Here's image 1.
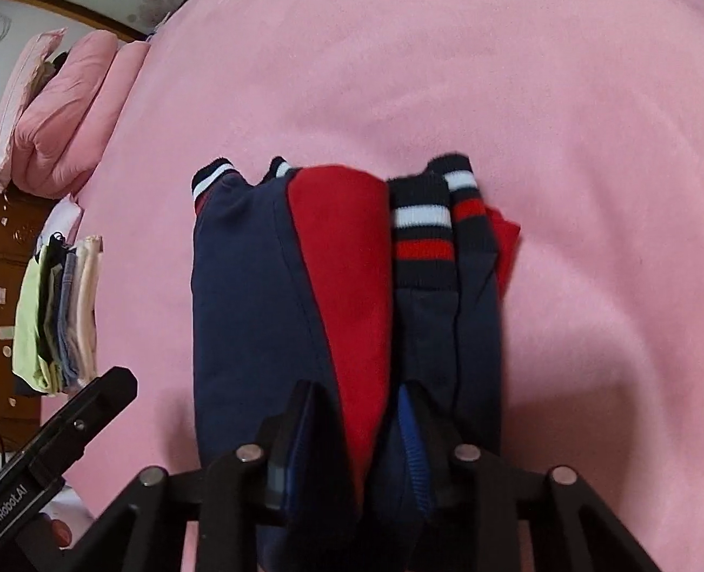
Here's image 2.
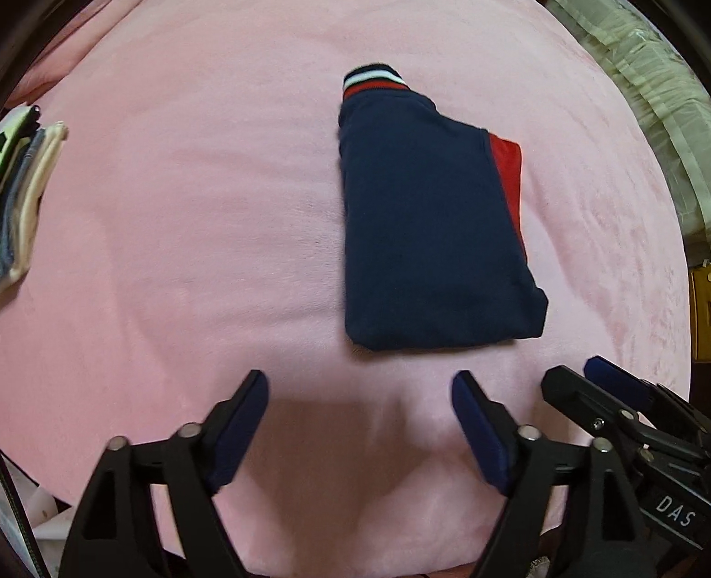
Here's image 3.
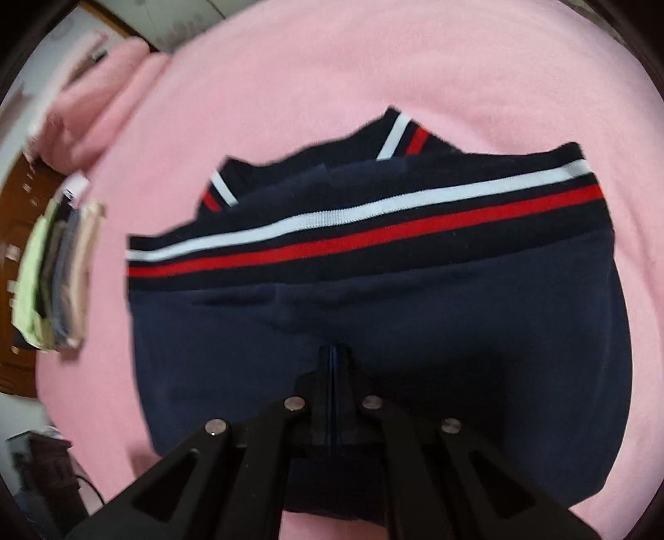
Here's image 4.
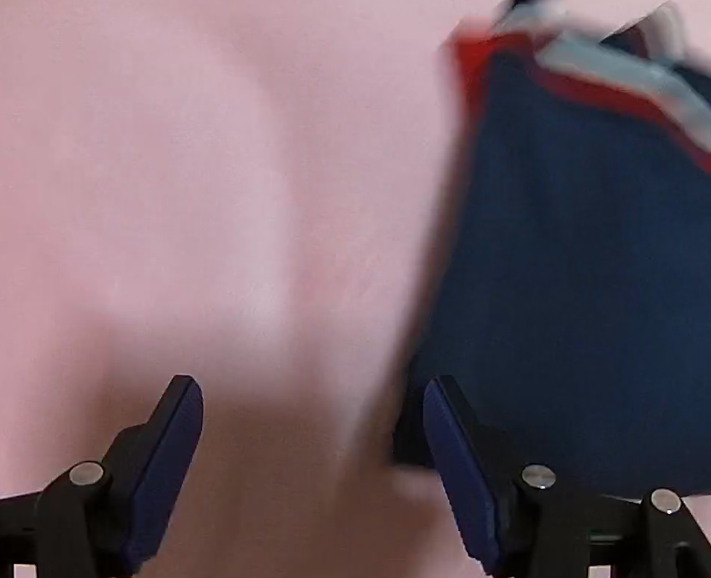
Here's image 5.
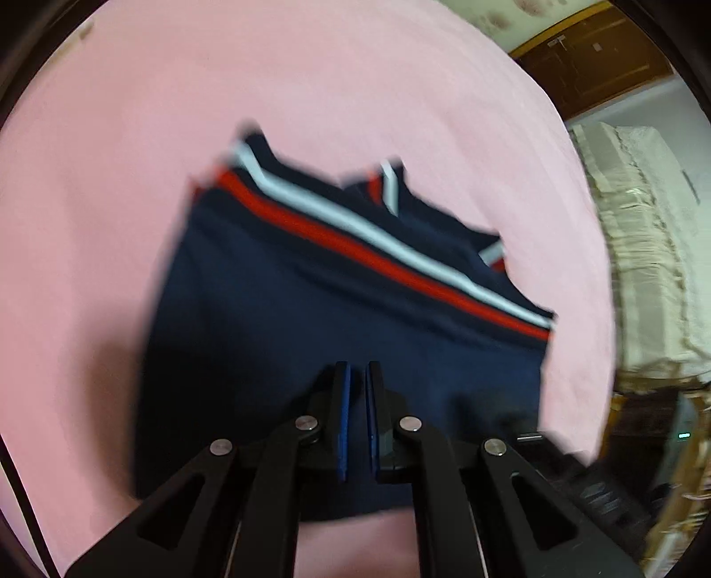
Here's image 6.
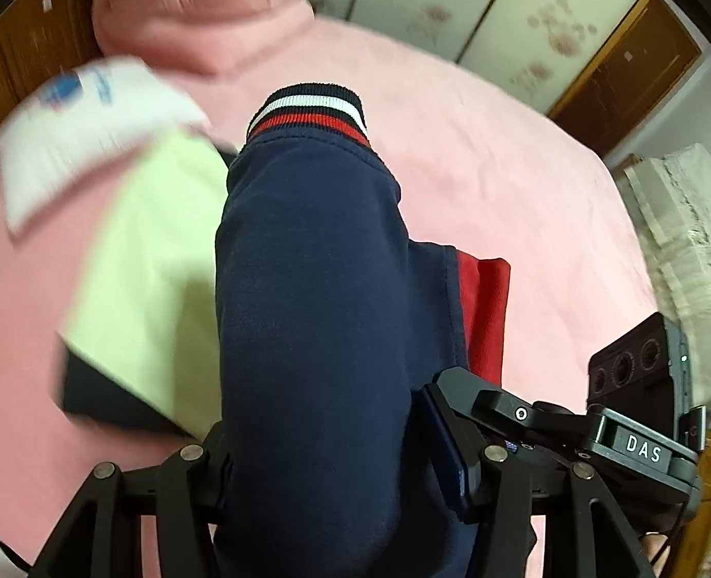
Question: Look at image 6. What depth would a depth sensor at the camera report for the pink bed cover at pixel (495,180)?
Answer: Around 67.6 centimeters

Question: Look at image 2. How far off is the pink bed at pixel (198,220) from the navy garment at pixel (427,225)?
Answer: Around 17.5 centimeters

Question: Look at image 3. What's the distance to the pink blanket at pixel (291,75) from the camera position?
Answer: Around 18.3 centimeters

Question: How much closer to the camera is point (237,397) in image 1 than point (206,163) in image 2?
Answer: 8.2 centimeters

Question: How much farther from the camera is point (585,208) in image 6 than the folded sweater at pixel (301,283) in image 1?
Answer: 69.2 centimeters

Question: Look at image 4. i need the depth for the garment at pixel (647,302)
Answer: Around 14.3 centimeters

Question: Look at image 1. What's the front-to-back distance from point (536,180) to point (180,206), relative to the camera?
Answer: Around 16.7 centimeters

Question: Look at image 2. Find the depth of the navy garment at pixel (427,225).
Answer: Around 18.2 centimeters

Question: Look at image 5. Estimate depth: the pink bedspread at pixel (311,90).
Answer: Around 16.4 centimeters

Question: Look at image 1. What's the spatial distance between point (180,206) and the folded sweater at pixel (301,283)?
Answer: Around 24.0 centimeters

